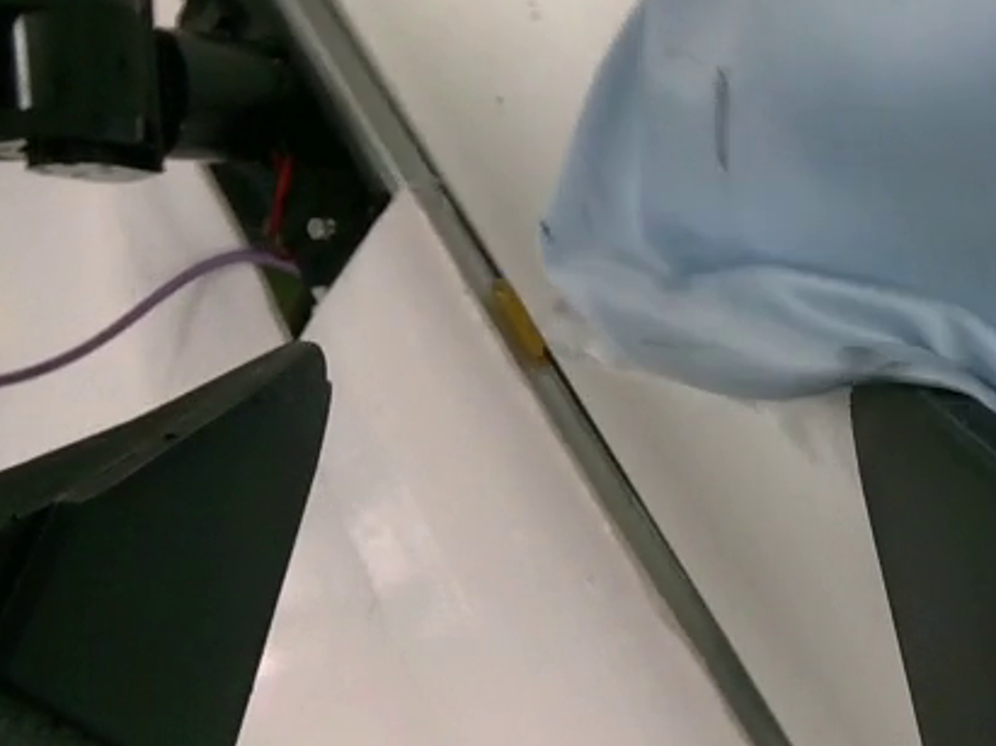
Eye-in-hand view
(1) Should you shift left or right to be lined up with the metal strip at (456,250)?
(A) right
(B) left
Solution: (B) left
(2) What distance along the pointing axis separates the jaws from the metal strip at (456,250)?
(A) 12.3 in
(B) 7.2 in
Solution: (B) 7.2 in
